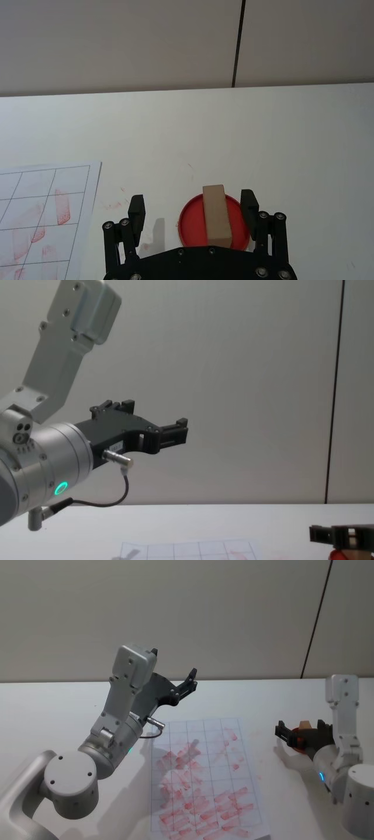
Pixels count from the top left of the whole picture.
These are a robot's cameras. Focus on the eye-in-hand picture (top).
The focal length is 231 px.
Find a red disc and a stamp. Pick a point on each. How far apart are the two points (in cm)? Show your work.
Red disc: at (191, 226), depth ≈ 21.5 cm
Stamp: at (215, 214), depth ≈ 19.4 cm
Difference across the image ≈ 2.7 cm
Depth difference = 21.5 − 19.4 = 2.1 cm
Total distance = √(difference across the image² + depth difference²) = √(2.7² + 2.1²) = 3.4 cm
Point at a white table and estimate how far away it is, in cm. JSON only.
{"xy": [304, 140], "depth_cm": 28.0}
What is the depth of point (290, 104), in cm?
31.1
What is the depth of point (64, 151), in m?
0.28
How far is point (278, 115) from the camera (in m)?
0.30
